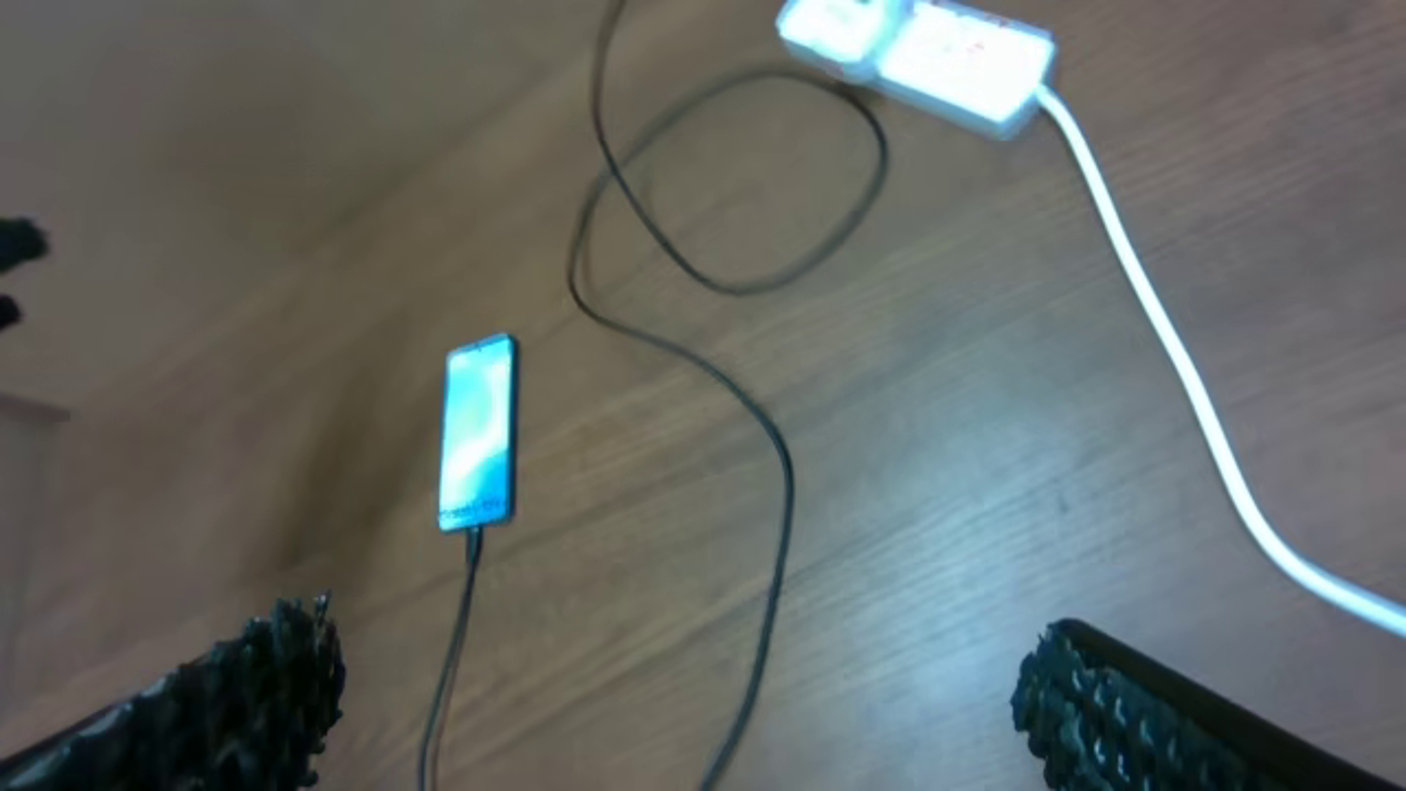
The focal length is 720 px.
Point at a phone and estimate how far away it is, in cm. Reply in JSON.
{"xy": [475, 464], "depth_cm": 57.6}
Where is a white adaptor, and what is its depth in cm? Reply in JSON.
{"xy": [954, 58], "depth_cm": 46.6}
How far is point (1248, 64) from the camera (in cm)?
40.4
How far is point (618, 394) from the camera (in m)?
0.54
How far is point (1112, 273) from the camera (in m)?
0.40
